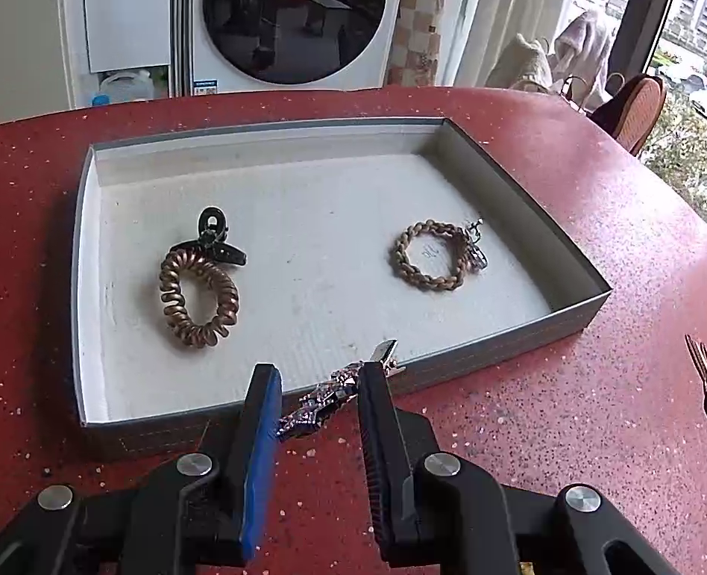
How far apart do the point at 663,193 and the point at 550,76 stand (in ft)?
1.64

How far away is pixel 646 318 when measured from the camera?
297 mm

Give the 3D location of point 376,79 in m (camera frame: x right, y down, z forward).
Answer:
(0.076, -0.626, 1.296)

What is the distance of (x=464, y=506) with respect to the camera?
66mm

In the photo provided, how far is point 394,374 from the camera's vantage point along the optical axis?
19.4cm

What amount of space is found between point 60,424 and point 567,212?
403mm

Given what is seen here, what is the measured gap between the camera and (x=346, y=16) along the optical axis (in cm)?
110.8

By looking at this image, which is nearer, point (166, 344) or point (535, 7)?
point (166, 344)

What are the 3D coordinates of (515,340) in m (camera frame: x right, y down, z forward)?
(0.085, 0.029, 0.231)

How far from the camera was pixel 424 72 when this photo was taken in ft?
4.46

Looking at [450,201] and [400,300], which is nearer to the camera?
[400,300]

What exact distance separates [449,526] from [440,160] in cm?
35.4

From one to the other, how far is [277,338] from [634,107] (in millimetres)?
867

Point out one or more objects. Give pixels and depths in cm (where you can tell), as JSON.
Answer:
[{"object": "braided bracelet", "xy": [432, 256]}, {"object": "grey tray", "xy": [532, 338], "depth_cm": 24.0}, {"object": "brown spiral hair tie", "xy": [200, 299]}, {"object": "glittery hair clip", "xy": [330, 399], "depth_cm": 13.1}]

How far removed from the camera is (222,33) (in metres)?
1.02

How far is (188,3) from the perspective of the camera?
2.682 feet

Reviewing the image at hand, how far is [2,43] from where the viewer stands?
597 mm
